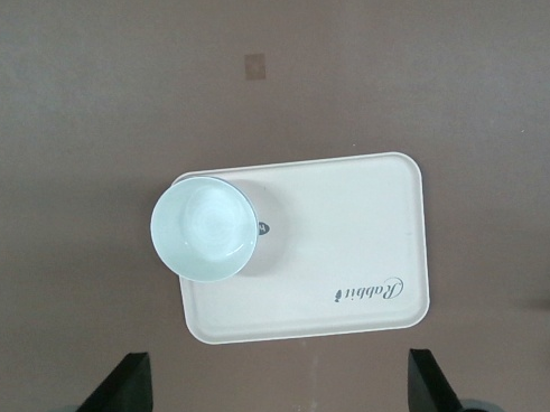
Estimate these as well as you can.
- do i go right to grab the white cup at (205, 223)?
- no
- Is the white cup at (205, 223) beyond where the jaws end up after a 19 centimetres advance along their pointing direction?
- yes
